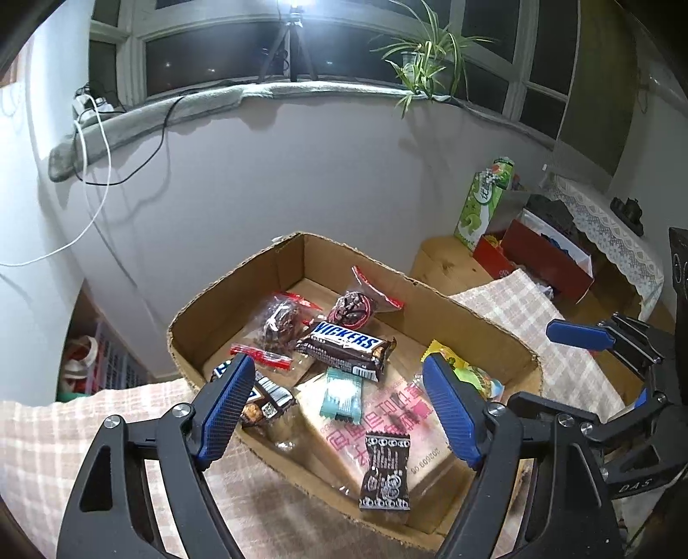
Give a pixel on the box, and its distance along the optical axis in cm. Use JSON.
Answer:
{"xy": [241, 274], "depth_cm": 21.0}

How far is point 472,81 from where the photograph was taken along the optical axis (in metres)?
1.116

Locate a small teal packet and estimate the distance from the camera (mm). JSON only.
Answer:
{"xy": [345, 393], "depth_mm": 154}

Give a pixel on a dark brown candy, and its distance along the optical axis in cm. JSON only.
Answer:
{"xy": [385, 471], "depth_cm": 11.4}

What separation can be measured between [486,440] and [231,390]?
0.089m

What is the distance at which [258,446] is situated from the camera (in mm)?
126

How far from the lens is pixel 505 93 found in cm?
122.2

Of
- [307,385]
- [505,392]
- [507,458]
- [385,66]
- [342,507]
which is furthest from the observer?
[385,66]

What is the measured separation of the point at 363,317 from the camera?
0.669ft

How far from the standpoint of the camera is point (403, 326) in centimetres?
24.0

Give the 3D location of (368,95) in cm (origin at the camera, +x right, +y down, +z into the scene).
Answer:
(5.8, -37.4, 41.9)

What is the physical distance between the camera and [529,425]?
0.209 feet

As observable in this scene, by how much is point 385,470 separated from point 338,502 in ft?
0.102

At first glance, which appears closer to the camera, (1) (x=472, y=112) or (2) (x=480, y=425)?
(2) (x=480, y=425)

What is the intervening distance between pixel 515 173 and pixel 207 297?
896 millimetres

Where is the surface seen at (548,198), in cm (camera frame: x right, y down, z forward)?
(88.5, -36.8, 80.8)

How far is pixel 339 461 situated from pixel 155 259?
55.8cm

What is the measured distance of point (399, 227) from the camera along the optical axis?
705 mm

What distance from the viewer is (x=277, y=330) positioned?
0.654 ft

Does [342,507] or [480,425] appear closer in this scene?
[480,425]
